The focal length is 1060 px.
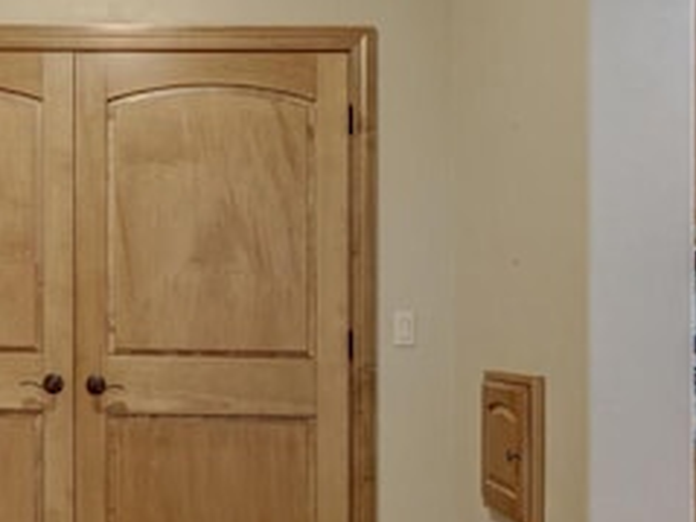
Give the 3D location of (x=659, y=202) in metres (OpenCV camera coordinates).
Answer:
(0.63, -0.11, 2.34)

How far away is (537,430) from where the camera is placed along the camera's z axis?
266 cm

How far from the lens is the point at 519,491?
2.75 metres

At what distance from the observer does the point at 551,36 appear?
2.66 metres

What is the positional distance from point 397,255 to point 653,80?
4.72 ft

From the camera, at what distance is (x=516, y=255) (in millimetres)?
2933

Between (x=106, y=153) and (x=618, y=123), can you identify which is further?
(x=106, y=153)

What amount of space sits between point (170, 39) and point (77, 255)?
2.61 feet

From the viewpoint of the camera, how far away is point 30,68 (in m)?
3.56

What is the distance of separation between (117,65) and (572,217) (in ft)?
5.90

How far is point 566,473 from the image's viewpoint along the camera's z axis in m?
2.45

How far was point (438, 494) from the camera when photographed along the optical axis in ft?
11.9

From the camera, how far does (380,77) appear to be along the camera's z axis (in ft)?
12.2

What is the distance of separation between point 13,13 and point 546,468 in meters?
2.31

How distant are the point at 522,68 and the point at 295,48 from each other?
39.4 inches

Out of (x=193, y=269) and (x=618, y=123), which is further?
(x=193, y=269)

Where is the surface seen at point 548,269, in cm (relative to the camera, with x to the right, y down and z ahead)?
(46, 3, 264)

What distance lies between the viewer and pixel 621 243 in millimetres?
2331

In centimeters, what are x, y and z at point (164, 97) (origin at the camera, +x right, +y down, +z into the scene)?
(-63, -56, 361)

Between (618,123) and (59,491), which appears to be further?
(59,491)

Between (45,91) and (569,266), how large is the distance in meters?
1.96
